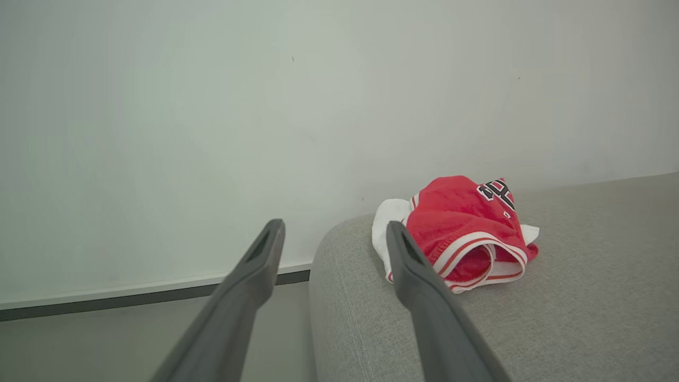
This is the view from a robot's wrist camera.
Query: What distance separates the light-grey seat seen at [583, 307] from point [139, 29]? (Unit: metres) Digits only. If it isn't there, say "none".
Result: 0.756
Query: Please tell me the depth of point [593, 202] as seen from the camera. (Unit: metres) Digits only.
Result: 0.383
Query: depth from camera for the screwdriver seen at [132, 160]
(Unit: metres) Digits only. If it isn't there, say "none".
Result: none
